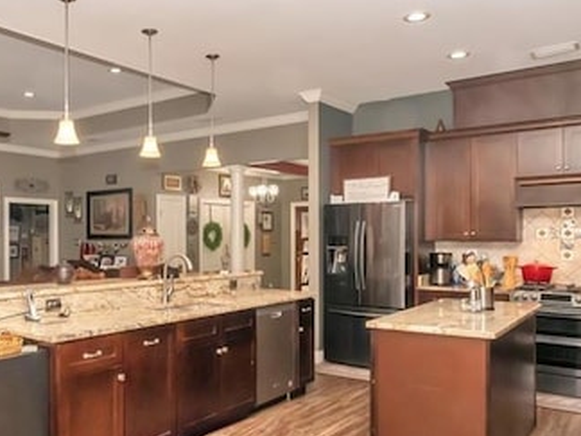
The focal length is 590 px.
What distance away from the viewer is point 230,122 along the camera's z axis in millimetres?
7582

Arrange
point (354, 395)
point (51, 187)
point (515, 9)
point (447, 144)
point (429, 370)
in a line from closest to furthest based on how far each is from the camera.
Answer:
point (429, 370)
point (515, 9)
point (354, 395)
point (447, 144)
point (51, 187)

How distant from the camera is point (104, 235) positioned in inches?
356

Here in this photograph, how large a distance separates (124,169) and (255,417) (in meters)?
5.52

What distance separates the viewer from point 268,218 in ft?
36.5

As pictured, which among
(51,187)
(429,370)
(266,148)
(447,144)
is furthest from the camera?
(51,187)

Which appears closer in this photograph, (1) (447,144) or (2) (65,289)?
(2) (65,289)

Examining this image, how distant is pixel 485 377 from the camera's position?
3.14 m

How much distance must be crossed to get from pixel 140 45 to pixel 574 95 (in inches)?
150

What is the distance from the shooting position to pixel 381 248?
604 cm

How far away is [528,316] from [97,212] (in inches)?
273

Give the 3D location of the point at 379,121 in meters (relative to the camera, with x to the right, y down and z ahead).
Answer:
(0.93, -1.03, 6.78)

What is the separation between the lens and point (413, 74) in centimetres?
578

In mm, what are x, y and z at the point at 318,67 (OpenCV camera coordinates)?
(212, -1288, 5386)

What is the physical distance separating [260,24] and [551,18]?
199 centimetres

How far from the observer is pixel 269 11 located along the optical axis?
406cm

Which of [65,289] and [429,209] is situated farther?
[429,209]

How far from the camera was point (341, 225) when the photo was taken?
6.27 m

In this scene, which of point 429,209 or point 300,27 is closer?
point 300,27

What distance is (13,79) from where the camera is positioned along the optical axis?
20.3 feet

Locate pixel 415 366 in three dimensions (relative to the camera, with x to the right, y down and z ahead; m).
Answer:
(0.68, 0.84, 3.36)

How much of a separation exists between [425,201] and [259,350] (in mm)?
2628

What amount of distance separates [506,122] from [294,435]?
3.57 m
